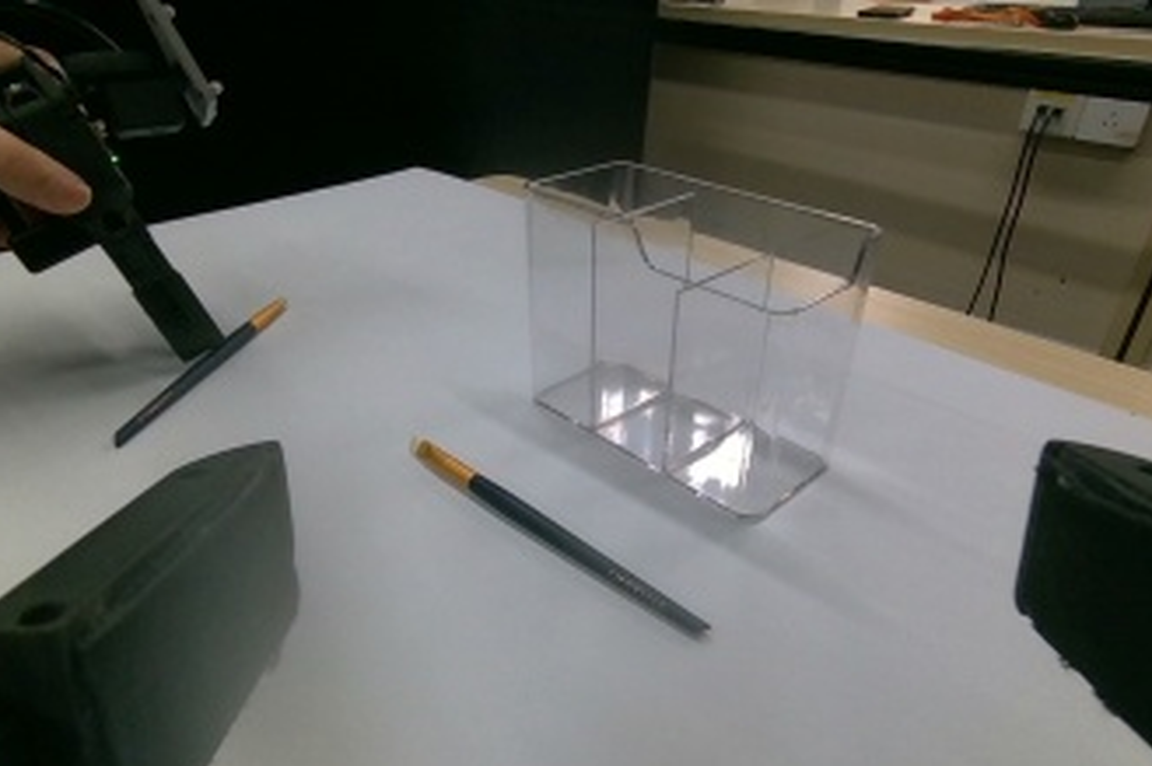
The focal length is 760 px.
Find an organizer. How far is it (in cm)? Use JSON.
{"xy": [716, 309], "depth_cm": 25.3}
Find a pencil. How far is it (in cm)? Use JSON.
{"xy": [442, 463], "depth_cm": 30.5}
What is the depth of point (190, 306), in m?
0.361
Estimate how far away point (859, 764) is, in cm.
20.0
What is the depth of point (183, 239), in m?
0.537
